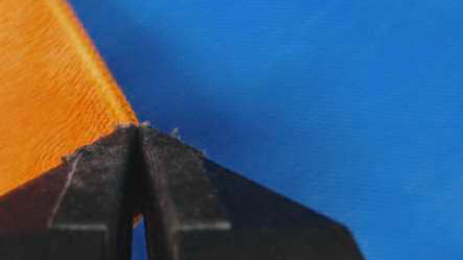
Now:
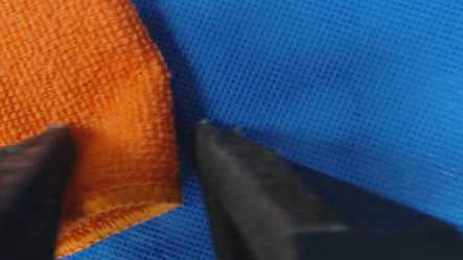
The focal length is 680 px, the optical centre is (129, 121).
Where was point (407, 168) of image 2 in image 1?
out of view
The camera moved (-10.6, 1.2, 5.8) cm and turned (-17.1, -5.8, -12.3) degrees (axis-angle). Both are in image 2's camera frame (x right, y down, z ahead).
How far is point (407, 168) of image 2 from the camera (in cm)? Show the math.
Same point in image 1: out of view, so can't triangulate
Estimated depth ≈ 16.1 cm
